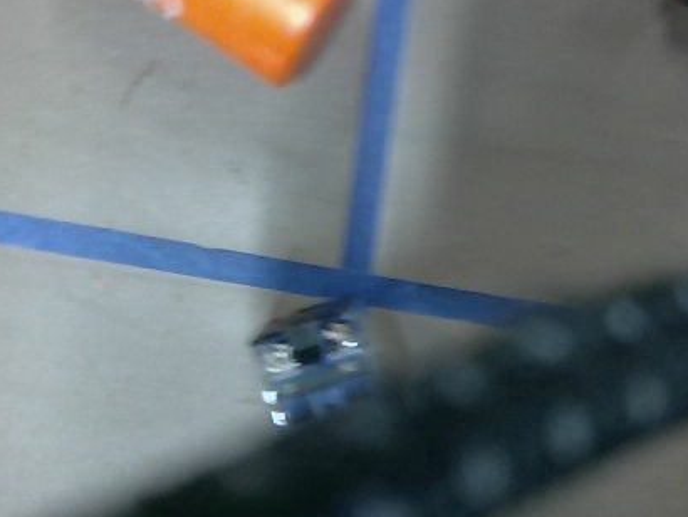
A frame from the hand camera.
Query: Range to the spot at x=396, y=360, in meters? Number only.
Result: 0.249
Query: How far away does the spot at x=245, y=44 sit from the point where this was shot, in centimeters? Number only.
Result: 19.5
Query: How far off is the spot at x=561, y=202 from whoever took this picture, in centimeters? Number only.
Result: 23.9
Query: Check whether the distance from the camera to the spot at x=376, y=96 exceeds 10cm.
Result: yep
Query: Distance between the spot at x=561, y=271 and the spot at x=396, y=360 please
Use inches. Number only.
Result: 2.3
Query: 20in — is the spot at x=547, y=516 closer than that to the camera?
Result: yep
